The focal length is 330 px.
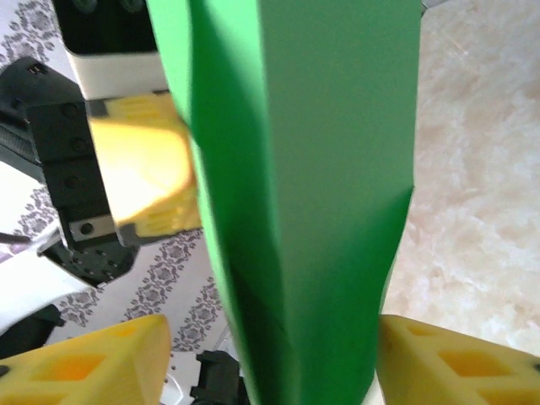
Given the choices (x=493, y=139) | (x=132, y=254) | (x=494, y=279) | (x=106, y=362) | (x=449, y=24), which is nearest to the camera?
(x=106, y=362)

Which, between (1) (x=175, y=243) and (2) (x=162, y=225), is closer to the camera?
(2) (x=162, y=225)

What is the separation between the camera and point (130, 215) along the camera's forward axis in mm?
98

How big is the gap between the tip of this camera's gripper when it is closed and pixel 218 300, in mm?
752

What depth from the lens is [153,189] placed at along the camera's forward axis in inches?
3.65

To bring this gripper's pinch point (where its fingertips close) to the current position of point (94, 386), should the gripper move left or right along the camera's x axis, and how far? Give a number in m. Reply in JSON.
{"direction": "left", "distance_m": 0.032}

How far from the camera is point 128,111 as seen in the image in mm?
106

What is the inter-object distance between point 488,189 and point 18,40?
765 millimetres

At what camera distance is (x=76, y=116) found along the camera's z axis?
0.467 ft

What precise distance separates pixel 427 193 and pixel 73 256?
0.416m

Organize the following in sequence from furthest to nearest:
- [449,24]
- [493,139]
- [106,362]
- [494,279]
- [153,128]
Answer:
1. [449,24]
2. [493,139]
3. [494,279]
4. [153,128]
5. [106,362]

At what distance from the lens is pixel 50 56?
1.944 feet

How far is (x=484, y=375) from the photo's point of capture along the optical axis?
67mm

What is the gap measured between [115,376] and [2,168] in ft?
2.421

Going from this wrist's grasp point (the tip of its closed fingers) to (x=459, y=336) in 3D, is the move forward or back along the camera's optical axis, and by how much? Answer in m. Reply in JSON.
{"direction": "back", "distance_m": 0.017}

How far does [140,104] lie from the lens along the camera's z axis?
0.378 ft

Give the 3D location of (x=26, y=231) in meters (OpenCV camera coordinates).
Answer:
(-0.489, 0.051, 0.659)

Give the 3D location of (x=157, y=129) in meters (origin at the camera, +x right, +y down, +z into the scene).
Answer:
(-0.031, -0.021, 0.090)

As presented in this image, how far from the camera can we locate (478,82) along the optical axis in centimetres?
45.5

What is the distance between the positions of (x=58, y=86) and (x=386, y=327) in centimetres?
22.3

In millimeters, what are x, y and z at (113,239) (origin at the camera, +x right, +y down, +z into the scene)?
(-77, 16, 163)

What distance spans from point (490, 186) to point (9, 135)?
17.34 inches

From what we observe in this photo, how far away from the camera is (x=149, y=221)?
0.357 ft

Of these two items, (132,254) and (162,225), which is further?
(132,254)

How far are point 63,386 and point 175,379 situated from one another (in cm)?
44.4

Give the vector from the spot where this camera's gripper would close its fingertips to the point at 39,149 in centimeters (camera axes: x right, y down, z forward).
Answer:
(-9.7, -5.9, 4.4)

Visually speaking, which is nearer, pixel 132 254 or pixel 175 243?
pixel 132 254
